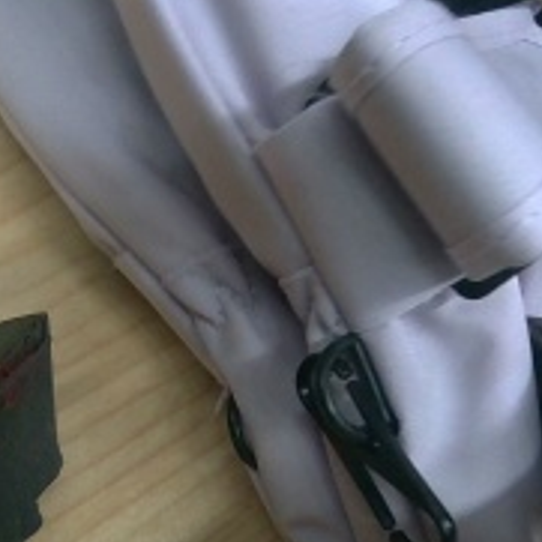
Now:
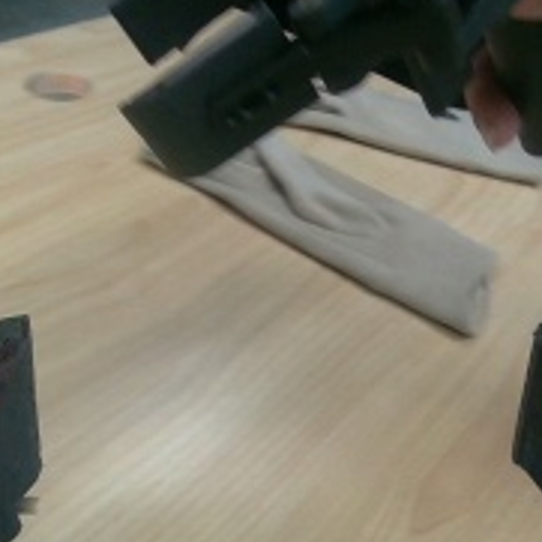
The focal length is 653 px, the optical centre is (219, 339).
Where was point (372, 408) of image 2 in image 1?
hidden
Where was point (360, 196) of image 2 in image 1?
out of view
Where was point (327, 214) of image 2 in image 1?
out of view
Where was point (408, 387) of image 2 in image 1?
hidden
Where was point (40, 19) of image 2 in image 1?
out of view
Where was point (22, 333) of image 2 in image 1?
on the gripper
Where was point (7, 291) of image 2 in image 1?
out of view
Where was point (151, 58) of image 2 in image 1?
out of view
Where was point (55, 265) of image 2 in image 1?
out of view
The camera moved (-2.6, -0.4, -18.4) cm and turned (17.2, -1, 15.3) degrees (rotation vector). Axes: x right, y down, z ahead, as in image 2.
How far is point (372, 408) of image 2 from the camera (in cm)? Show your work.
Match in image 1: hidden, so can't triangulate
Estimated depth ≈ 31.2 cm
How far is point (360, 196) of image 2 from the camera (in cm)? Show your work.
Match in image 1: out of view, so can't triangulate
Estimated depth ≈ 41.4 cm
